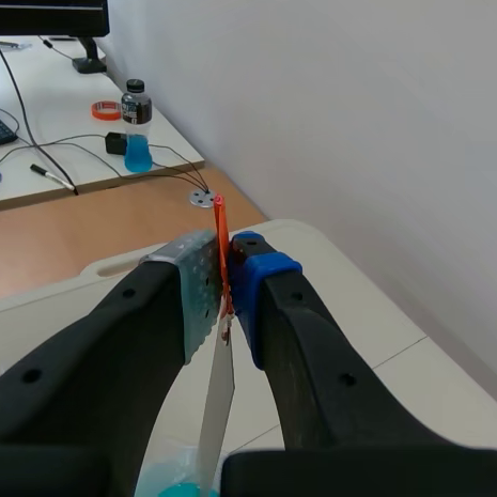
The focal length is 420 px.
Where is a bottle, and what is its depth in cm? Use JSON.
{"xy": [137, 107], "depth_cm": 93.2}
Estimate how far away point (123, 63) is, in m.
1.472
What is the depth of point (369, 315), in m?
0.538
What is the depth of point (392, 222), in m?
0.713
